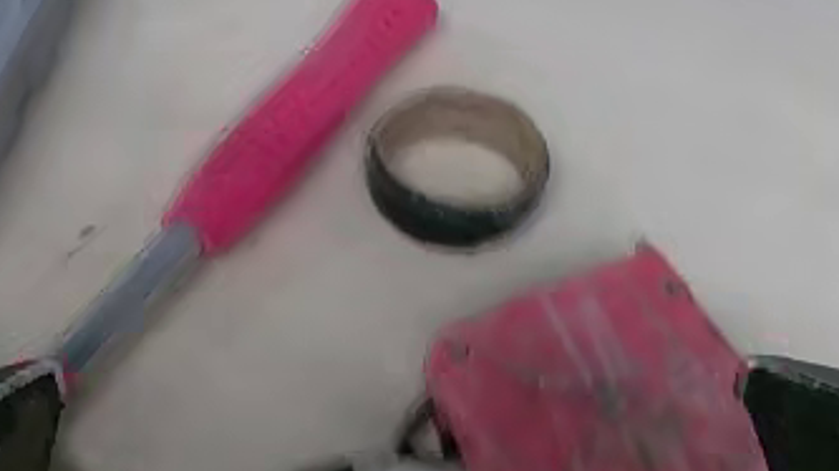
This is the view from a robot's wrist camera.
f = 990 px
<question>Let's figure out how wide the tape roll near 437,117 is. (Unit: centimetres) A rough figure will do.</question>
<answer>4</answer>
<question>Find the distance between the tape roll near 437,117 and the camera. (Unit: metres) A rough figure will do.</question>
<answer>0.24</answer>
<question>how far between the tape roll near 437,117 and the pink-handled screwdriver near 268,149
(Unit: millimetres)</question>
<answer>44</answer>
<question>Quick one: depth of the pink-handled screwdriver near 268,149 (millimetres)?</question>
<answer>231</answer>
